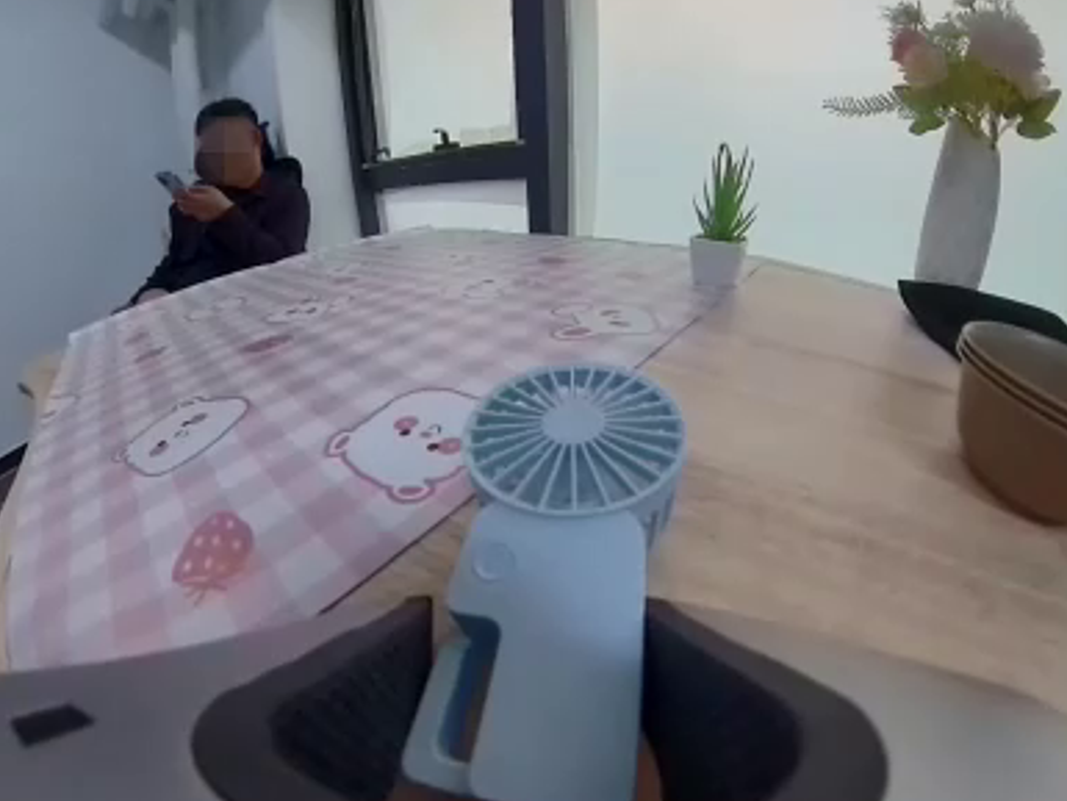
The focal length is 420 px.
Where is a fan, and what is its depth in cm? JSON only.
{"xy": [566, 522], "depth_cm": 10.0}
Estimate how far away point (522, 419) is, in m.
0.118
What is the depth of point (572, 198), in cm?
106.1
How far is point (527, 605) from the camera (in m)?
0.089
